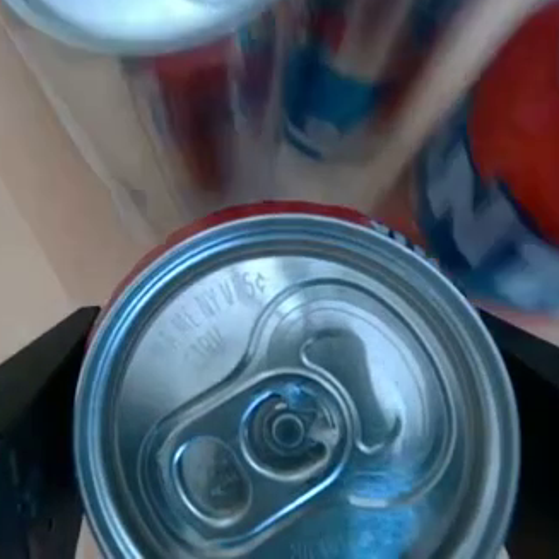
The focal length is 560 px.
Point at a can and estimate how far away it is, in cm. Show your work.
Pixel: (294, 424)
Edge pixels: (81, 378), (508, 381)
Size in pixels = sqrt((508 - 81)^2 + (381 - 378)^2) = 427 px
True size: about 6.0 cm
Depth = focal length * true size / size in pixels = 560 * 6.0 / 427 = 7.9 cm
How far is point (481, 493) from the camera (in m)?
0.07
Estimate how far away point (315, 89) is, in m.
0.17
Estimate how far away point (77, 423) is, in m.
0.08
